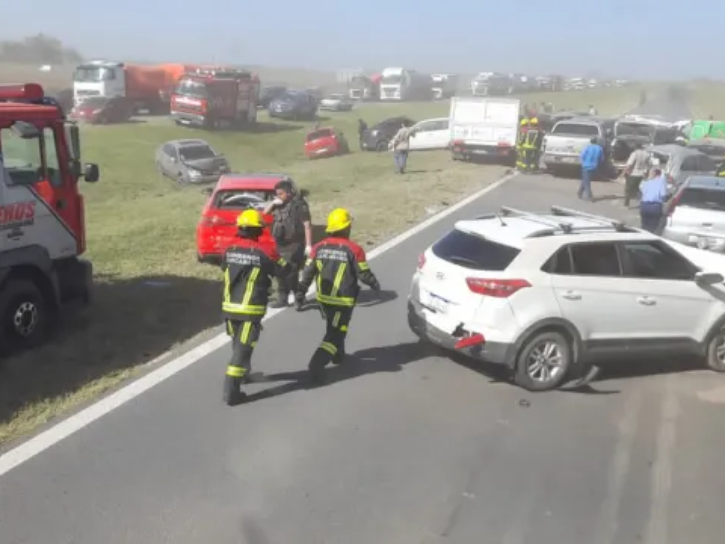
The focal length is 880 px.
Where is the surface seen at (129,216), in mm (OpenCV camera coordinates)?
(-5434, -1286, 20035)

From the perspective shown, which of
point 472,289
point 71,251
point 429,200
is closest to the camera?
point 472,289

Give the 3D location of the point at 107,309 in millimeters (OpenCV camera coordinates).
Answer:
(-3204, 467, 10808)

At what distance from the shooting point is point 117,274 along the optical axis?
42.2 ft

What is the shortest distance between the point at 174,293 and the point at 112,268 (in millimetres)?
2093

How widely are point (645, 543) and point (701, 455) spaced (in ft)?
5.92

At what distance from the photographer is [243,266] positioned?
7366mm

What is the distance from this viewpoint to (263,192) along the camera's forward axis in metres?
12.9

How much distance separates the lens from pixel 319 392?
8.13 metres

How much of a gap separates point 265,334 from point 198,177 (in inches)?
708

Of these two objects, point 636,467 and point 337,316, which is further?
point 337,316

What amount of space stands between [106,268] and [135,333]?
379 cm

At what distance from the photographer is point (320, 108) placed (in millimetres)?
60144

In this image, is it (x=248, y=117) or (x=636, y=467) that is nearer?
(x=636, y=467)

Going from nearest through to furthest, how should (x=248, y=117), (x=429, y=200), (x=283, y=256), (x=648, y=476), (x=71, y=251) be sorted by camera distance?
(x=648, y=476), (x=71, y=251), (x=283, y=256), (x=429, y=200), (x=248, y=117)

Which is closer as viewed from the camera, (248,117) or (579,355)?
(579,355)

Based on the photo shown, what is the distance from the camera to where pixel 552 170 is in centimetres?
2951

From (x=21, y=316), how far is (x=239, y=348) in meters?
2.84

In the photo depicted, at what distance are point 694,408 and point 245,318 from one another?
422 centimetres

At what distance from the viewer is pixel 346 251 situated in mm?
8238

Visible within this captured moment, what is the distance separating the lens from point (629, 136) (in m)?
35.4

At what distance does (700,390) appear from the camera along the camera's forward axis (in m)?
8.93

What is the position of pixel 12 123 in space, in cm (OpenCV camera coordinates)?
(-354, -151, 861)
